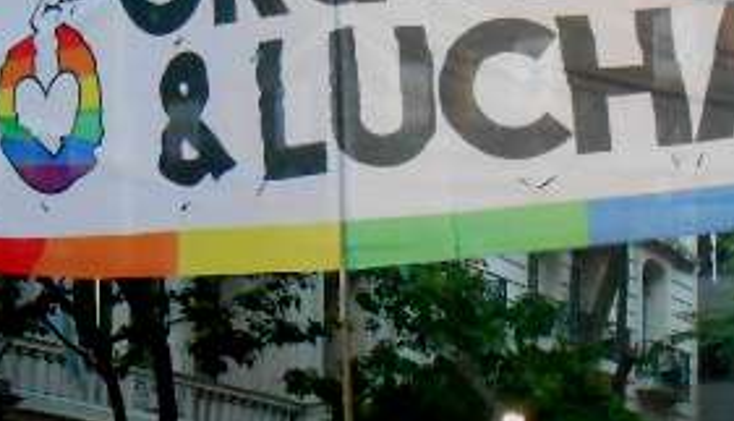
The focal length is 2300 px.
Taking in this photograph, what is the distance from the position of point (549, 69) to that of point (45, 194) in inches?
95.6

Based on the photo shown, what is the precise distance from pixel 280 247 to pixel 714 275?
4043cm

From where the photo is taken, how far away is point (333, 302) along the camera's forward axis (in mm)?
29212

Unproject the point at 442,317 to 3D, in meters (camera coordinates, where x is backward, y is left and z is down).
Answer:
(-26.11, -0.86, 1.21)

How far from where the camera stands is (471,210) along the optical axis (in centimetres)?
925

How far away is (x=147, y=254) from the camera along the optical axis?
9980mm

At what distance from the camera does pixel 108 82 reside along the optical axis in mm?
10278

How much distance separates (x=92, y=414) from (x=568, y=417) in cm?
609

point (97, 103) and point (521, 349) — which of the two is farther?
point (521, 349)

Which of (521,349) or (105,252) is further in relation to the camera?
(521,349)

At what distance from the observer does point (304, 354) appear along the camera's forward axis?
34.0m

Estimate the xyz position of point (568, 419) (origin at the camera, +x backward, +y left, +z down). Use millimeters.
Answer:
(-27380, -2395, 2494)

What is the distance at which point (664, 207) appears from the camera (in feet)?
29.4

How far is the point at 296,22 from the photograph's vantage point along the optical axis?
9.80 meters

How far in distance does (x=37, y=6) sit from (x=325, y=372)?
22863 mm

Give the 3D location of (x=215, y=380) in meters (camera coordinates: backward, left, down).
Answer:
(-31.86, 2.07, 2.33)

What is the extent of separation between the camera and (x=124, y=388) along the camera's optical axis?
2999 centimetres

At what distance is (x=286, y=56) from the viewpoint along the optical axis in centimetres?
978

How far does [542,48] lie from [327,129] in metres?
0.97

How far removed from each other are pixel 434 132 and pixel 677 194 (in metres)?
1.07
